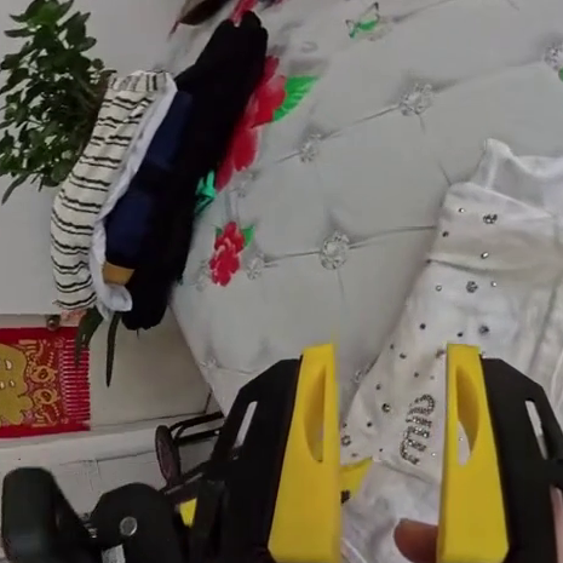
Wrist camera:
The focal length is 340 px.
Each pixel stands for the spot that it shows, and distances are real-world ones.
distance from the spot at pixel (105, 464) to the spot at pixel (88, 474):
0.157 metres
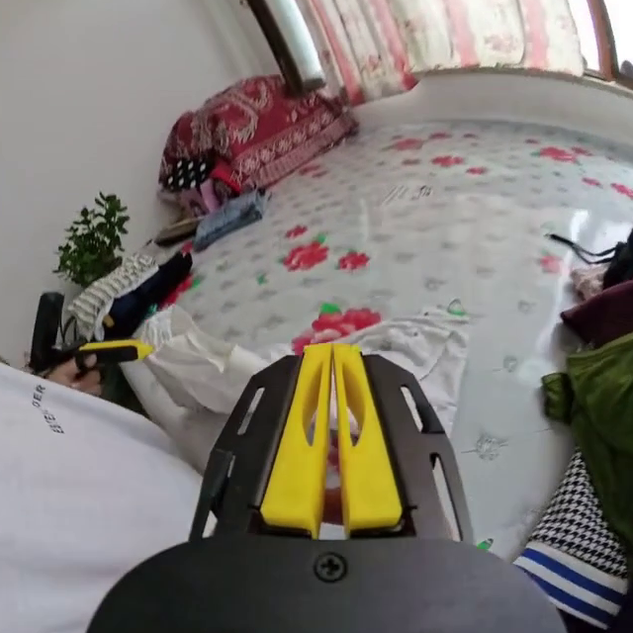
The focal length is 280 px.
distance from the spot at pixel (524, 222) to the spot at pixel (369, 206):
0.593 metres
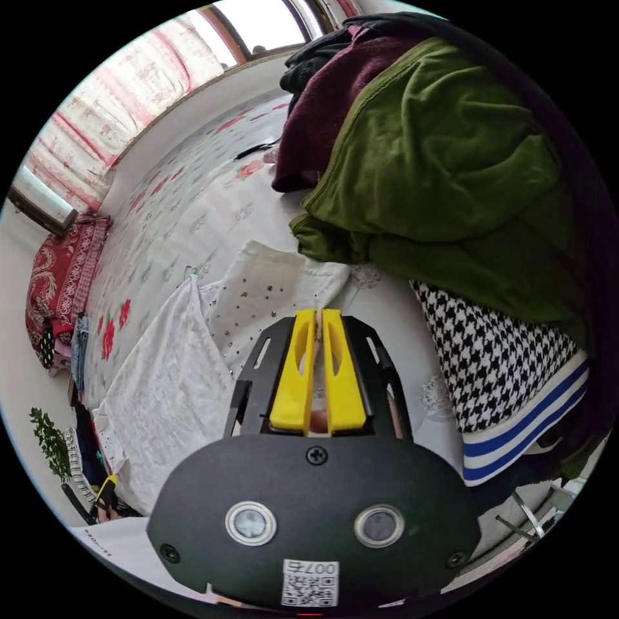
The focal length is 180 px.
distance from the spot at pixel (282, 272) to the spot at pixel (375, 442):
0.210 metres
